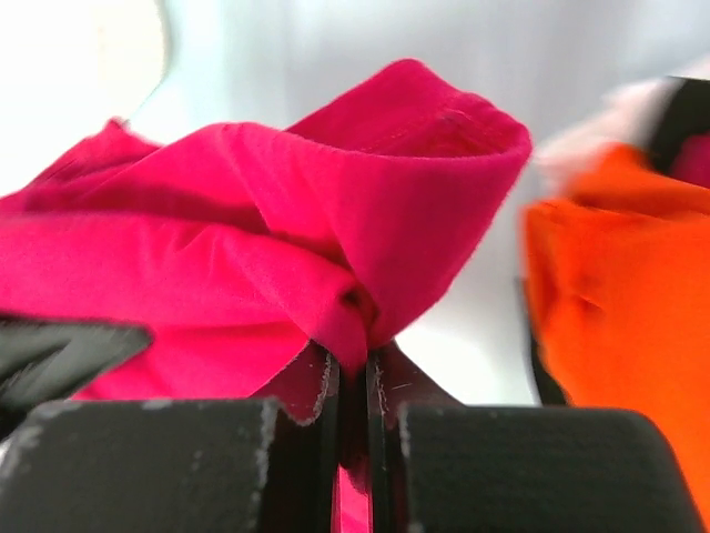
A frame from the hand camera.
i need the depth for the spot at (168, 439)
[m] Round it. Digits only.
0.03

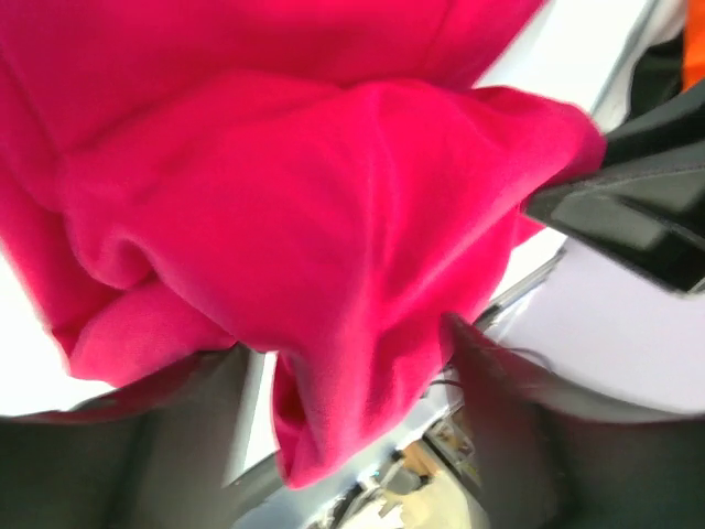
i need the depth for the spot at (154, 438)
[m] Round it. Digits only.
0.07

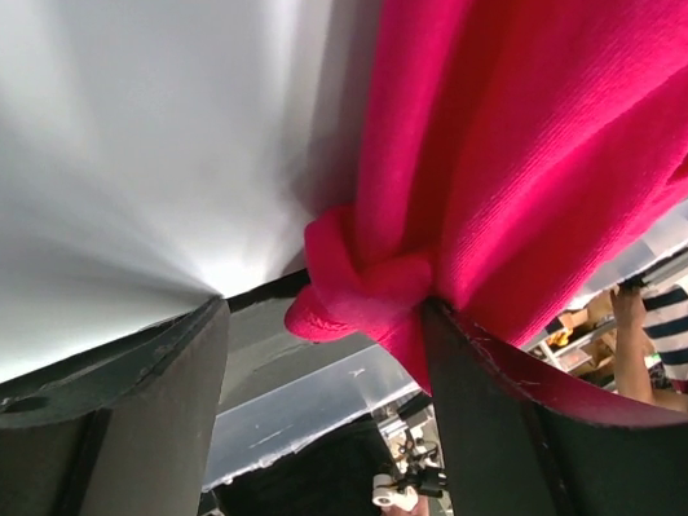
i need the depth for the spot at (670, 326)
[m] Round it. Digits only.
1.34

